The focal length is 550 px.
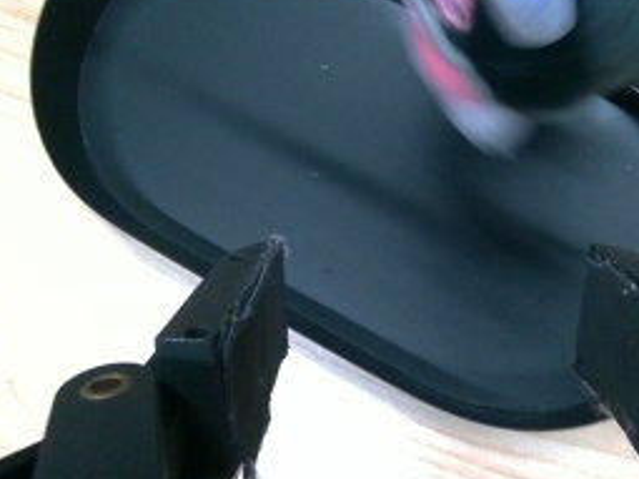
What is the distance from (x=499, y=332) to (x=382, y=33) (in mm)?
139

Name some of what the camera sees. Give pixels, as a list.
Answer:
- small toy [557,26]

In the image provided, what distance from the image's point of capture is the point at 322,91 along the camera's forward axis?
0.24 metres

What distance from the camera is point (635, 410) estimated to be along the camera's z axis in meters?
0.08

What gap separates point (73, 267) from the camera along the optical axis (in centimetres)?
26.7

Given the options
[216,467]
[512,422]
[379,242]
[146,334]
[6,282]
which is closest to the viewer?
[216,467]

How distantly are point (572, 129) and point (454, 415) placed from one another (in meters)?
0.13

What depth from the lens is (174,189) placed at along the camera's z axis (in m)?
0.26

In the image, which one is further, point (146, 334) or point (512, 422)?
point (146, 334)

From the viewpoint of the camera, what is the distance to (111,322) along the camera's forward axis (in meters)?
0.26

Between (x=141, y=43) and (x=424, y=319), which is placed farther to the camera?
(x=141, y=43)

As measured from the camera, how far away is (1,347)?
27.1cm

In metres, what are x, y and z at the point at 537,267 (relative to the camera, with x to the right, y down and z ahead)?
(0.089, 0.011, 0.214)

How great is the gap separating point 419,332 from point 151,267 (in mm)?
124

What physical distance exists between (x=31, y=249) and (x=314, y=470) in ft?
0.55

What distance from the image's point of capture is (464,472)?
0.21 metres

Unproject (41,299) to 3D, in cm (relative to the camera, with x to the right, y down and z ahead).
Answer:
(-12.8, 2.8, 26.9)

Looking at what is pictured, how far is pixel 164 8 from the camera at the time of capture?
0.884ft
